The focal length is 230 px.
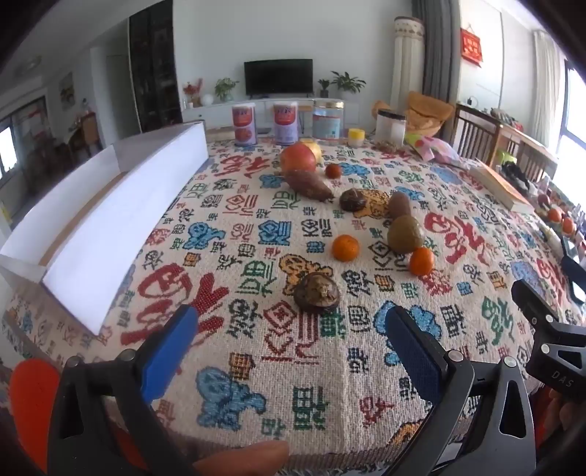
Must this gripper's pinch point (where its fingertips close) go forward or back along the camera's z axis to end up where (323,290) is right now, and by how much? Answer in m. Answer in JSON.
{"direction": "forward", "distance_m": 0.060}

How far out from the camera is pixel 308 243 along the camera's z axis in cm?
27.9

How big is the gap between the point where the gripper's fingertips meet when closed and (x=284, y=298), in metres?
0.09

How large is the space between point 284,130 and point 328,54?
259.1cm

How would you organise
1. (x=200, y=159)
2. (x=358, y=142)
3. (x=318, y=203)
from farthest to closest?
(x=358, y=142) > (x=200, y=159) > (x=318, y=203)

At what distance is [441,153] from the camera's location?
49.0 cm

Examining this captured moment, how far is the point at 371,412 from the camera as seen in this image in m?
0.13

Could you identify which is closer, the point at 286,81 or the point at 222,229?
the point at 222,229

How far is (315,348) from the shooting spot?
0.18 m

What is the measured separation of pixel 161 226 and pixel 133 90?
11.711 ft

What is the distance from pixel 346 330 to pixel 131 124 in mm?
4451

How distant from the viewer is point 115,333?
0.580 ft

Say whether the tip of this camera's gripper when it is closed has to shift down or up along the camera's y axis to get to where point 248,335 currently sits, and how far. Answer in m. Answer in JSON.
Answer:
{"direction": "down", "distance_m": 0.049}

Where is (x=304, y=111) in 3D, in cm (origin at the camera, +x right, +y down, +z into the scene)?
(17.0, -150.5, 229.3)

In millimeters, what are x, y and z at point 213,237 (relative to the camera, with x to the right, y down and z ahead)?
(-102, -7, 291)

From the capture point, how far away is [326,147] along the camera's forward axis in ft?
1.82

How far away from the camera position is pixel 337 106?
50.2cm

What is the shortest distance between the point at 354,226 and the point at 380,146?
1.264 feet

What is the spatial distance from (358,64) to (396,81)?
52.0cm

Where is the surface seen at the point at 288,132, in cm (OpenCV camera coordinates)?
(-0.3, -28.4, 53.8)

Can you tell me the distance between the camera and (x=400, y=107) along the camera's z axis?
84.70 inches

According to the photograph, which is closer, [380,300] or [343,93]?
[380,300]

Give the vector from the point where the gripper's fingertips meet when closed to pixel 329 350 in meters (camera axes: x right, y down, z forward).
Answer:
(0.034, 0.058, 0.047)

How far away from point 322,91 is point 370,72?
70.9 centimetres

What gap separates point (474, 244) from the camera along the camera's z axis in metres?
0.27

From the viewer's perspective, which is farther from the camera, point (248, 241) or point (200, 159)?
point (200, 159)

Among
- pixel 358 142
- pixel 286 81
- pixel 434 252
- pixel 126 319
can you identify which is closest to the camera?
pixel 126 319
